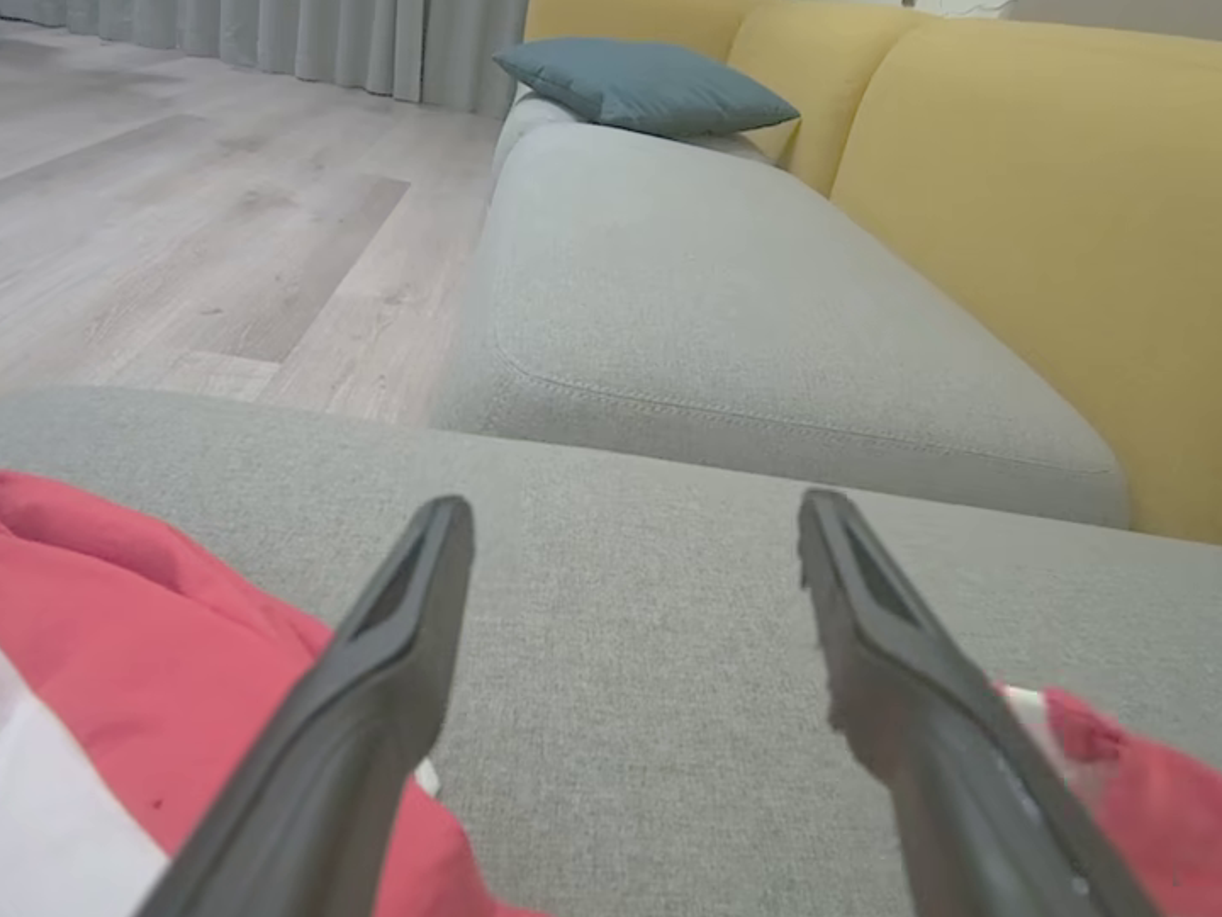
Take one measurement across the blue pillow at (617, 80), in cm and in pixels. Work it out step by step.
Real size ≈ 65.6 cm
Endpoints: (494, 56), (799, 117)
Apparent size = √((799 − 494)² + (117 − 56)²) = 311 px
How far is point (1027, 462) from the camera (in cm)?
63.8
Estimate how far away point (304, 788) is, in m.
0.064
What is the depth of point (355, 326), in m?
1.367
